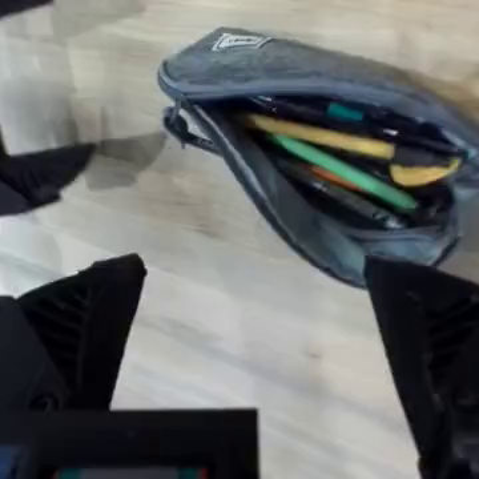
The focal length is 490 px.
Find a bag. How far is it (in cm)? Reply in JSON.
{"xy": [258, 73], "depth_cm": 28.2}
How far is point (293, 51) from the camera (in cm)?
31.3
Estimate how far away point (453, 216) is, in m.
0.30
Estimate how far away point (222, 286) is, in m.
0.43
